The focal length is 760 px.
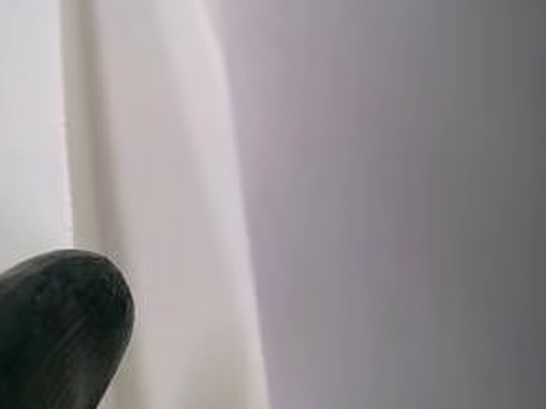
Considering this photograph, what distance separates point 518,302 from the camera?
48 mm

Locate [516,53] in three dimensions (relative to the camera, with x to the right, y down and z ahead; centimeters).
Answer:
(1.3, -0.8, 3.9)

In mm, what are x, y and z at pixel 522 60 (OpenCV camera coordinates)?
(13, -7, 39)

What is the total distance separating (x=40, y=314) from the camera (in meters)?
0.077

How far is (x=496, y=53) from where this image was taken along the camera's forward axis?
0.129 feet

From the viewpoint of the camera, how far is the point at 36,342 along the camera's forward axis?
7.4 cm

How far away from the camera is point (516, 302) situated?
48mm

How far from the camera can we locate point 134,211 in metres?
0.177

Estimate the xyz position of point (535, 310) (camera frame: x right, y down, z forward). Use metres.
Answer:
(0.017, 0.007, 0.048)

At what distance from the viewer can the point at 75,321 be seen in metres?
0.080

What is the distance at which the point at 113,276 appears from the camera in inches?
3.69

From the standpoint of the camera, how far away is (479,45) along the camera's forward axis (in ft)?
0.132
